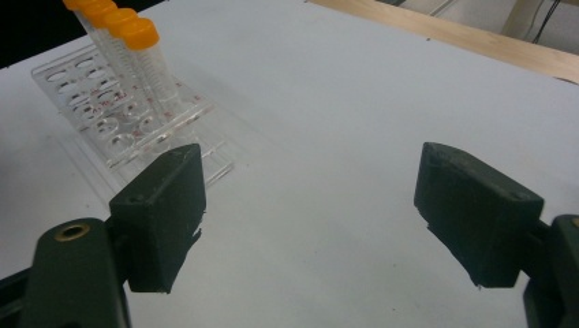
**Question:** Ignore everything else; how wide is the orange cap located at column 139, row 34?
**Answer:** 0.7 inches

